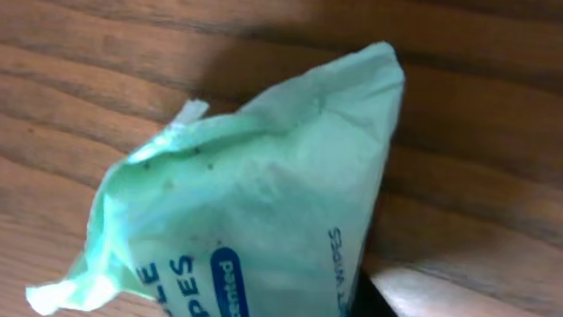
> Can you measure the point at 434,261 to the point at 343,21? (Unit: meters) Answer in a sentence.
The distance from the point at 434,261 to the point at 343,21 is 0.060 meters.
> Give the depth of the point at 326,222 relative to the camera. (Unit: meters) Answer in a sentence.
The distance between the lens and the point at 326,222 is 0.072 meters.
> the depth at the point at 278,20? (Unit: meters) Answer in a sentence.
The z-distance from the camera to the point at 278,20 is 0.082 meters.
